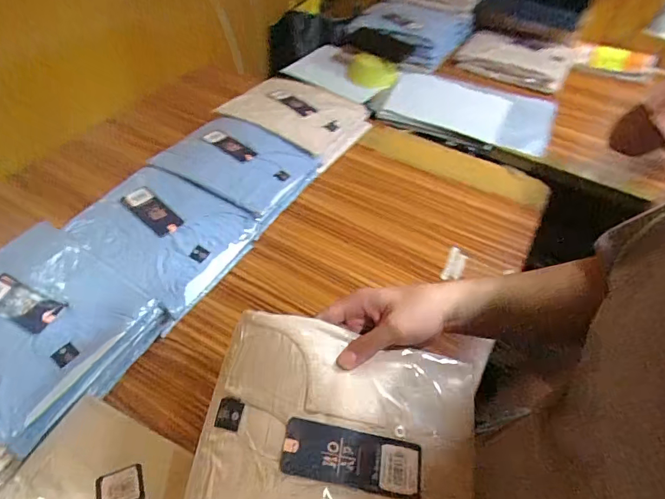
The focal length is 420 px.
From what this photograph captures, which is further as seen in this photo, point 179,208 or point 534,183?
point 534,183

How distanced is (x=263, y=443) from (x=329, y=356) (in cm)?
9.8

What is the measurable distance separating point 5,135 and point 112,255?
0.392 m

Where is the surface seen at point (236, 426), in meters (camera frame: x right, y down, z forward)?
(-0.087, 0.159, 0.370)

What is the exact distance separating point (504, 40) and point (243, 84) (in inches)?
29.47

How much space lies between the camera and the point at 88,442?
444 mm

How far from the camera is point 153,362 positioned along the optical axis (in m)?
0.565

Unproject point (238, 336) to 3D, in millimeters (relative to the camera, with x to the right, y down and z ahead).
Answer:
(-96, 89, 422)

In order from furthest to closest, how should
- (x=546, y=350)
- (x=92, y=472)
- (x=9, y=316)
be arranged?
1. (x=546, y=350)
2. (x=9, y=316)
3. (x=92, y=472)

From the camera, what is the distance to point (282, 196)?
0.723 meters

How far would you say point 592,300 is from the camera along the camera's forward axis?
431 mm

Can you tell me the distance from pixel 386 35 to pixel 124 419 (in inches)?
41.65

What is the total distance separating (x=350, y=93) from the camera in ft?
3.646

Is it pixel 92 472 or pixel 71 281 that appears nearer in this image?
pixel 92 472

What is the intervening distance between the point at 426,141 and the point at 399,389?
68.0cm

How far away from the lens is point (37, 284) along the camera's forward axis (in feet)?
1.713

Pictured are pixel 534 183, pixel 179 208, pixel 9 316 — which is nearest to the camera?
pixel 9 316

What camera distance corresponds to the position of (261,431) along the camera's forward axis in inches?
14.44

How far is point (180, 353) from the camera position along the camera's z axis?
1.895 ft

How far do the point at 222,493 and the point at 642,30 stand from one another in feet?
4.800

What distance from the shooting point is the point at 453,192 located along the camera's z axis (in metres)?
0.845

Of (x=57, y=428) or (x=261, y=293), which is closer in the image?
(x=57, y=428)

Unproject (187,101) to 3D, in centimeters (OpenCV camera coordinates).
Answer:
(-32.3, -32.9, 91.2)
